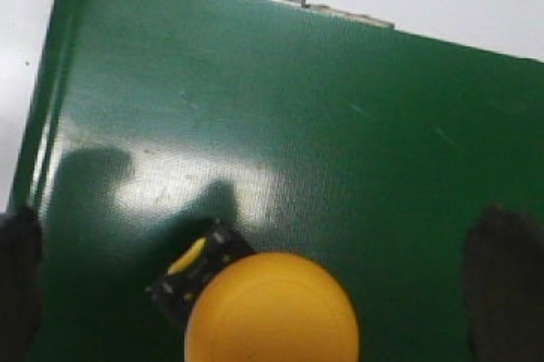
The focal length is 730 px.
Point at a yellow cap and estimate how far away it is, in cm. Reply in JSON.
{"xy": [273, 326], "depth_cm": 16.1}
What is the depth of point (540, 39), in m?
0.338
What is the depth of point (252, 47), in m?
0.238
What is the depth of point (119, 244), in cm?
22.4
